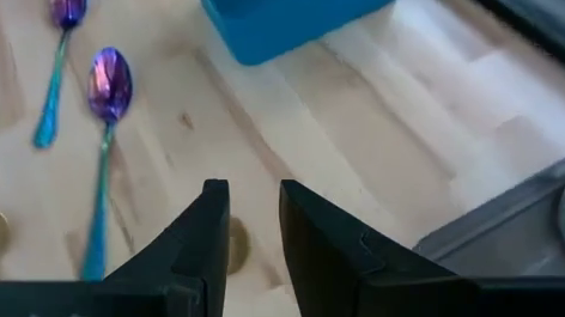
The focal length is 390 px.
Q1. Considering the location of the teal handle near column 44, row 135, what displacement along the camera's left/right, up/down and forward/back would the blue bin near column 273, row 11 need to reach it? Measure in inches. Roughly is fine.
A1. left 8 in; down 4 in; forward 2 in

Q2. With respect to the blue bin near column 273, row 11, what is the relative position of the purple spoon near column 109, row 96 along the camera's left/right, up/down and forward/back axes? Measure in inches. Roughly is fine.
A2. left 5 in; down 2 in; forward 1 in

